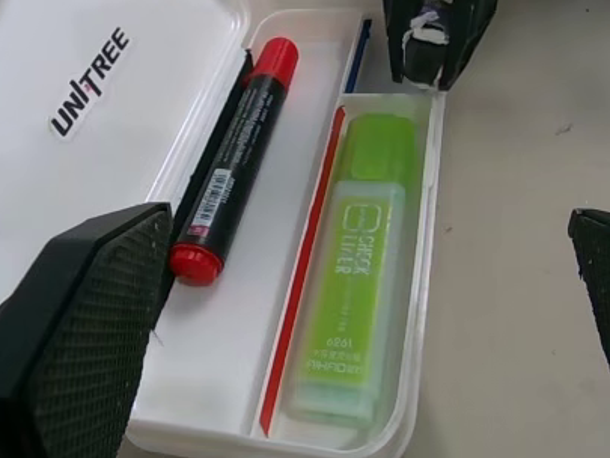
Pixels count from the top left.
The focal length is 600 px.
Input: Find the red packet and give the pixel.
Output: I can't spot any red packet.
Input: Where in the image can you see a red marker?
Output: (238, 158)
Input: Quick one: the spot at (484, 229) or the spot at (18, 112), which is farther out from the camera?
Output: The spot at (484, 229).
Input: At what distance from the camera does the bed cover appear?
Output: I can't tell, because I don't see any bed cover.
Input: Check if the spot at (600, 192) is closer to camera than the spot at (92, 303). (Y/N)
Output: N.
